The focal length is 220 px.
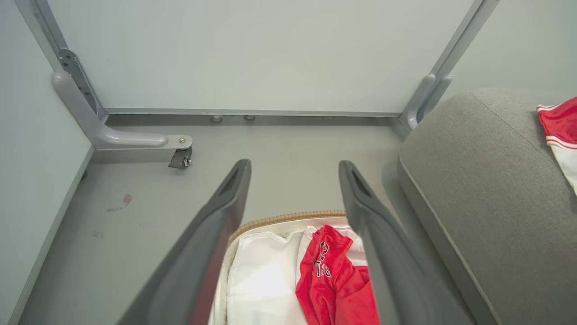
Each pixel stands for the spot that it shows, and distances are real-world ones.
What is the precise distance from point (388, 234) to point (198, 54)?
57.0 centimetres

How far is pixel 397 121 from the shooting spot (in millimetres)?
868

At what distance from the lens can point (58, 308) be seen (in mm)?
345

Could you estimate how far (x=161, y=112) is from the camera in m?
0.606

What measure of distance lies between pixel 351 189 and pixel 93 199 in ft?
2.041

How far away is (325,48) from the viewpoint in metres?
0.568

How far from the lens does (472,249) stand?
0.390 m

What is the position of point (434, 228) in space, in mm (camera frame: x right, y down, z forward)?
(322, 166, 480)

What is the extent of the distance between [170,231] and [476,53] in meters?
0.997

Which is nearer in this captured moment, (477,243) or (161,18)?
(477,243)

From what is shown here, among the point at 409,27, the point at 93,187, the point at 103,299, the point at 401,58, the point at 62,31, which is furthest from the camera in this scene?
the point at 401,58

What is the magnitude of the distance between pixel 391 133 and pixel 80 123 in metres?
0.911

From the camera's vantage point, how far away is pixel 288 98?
65.9 cm

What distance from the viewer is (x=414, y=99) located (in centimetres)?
75.5

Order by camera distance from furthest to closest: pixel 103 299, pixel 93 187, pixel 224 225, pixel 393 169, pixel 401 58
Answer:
pixel 393 169, pixel 401 58, pixel 93 187, pixel 103 299, pixel 224 225

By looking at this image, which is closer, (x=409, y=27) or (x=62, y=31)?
(x=62, y=31)

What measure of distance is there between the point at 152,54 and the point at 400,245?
1.985ft

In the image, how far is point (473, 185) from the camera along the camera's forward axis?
391mm

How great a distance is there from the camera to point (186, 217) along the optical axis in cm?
49.4

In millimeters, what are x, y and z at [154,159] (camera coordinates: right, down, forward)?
(-361, 15, 577)

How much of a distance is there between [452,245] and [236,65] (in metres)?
0.627

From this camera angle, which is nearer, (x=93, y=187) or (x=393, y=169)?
(x=93, y=187)

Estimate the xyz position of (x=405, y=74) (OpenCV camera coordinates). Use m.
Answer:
(0.361, -0.249, 0.681)
